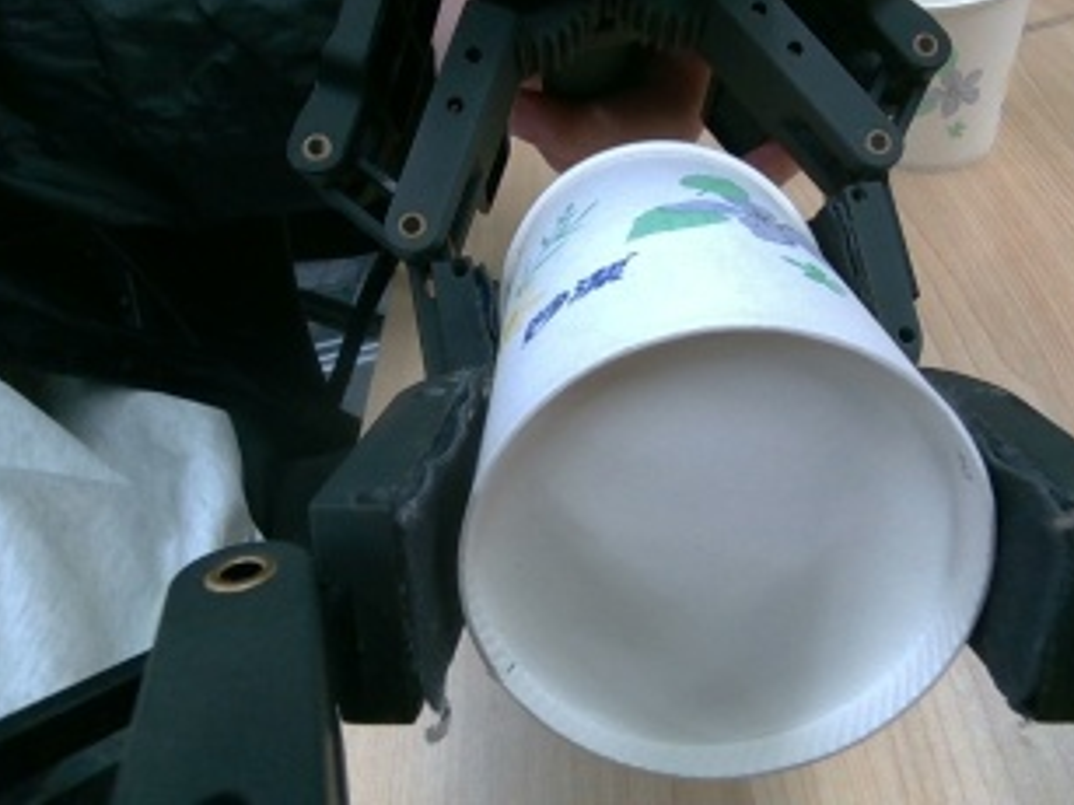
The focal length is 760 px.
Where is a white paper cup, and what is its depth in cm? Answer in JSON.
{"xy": [725, 533], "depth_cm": 8.5}
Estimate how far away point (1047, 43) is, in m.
0.396
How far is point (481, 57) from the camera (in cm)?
13.9
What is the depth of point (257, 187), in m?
0.302
